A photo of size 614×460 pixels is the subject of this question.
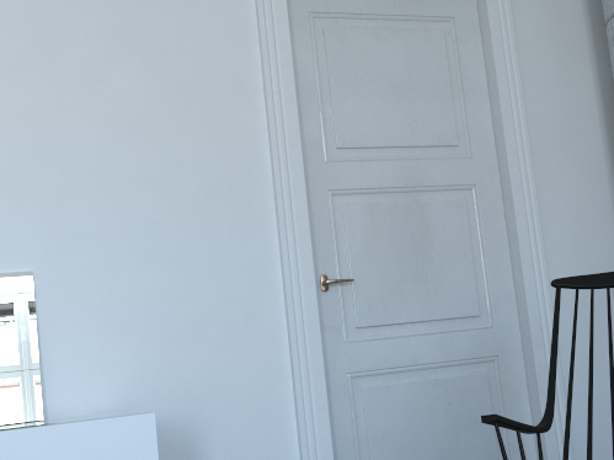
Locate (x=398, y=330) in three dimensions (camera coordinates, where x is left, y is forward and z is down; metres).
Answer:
(-0.36, 4.31, 0.40)

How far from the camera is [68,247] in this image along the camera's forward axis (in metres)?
3.83

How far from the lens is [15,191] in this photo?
380 cm

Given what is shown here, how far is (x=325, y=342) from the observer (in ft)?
13.7

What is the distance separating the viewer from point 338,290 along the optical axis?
4238 millimetres

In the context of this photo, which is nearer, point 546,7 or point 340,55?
point 340,55

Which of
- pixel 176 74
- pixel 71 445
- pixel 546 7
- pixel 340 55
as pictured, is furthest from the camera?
pixel 546 7

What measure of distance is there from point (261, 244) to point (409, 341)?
728 mm

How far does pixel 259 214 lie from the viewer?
4.10 m

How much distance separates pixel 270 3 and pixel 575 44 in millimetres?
1453

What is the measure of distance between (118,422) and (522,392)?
74.1 inches

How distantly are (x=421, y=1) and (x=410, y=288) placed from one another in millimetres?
1233

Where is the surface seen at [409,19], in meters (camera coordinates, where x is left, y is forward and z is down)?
(-0.43, 4.54, -0.89)

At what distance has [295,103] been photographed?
13.8 feet

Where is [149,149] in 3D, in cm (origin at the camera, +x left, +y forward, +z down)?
(57, 399, -30)

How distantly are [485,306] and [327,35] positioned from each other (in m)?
1.29

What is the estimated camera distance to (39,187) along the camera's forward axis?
3.83m

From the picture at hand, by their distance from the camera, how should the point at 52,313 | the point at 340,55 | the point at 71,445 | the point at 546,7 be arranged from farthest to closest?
the point at 546,7, the point at 340,55, the point at 52,313, the point at 71,445

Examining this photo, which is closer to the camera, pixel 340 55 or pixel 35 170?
pixel 35 170

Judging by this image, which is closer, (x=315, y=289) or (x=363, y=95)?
(x=315, y=289)

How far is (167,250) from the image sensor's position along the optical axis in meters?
3.96

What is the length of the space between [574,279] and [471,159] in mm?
1243

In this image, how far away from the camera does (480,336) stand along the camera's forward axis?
4430 millimetres
